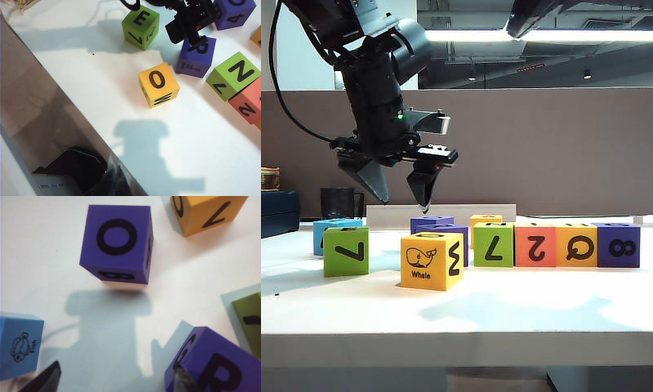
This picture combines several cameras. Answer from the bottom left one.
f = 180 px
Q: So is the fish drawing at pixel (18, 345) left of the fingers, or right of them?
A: left
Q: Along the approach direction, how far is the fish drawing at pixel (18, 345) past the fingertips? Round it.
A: 5 centimetres
